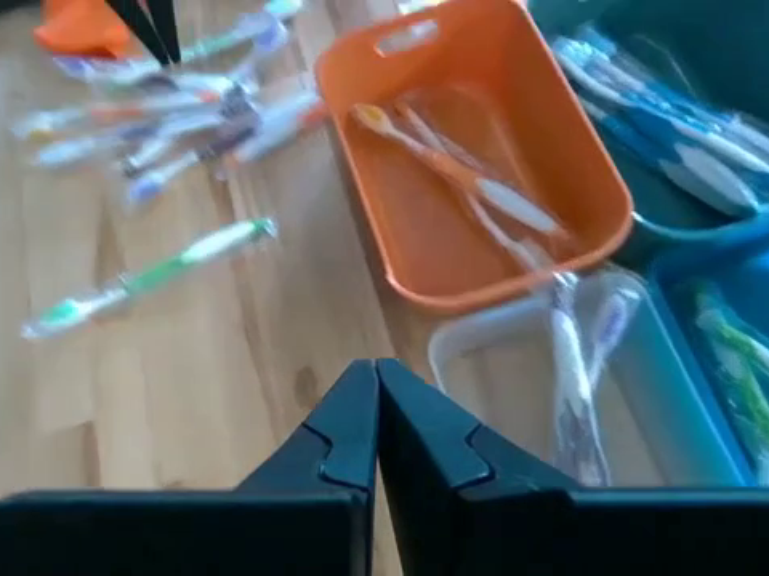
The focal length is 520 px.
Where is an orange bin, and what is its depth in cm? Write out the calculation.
Position in the image: (462, 48)
Endpoints: (359, 191), (581, 111)
Size in pixels = √((581 − 359)² + (191 − 111)²) = 236 px
True size ≈ 15.6 cm
Distance = focal length × true size ÷ size in pixels = 520 × 15.6 ÷ 236 = 34.4 cm
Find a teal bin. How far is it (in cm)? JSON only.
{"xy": [740, 50], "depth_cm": 34.7}
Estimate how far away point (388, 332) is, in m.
0.367
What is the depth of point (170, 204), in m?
0.421
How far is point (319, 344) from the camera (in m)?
0.370
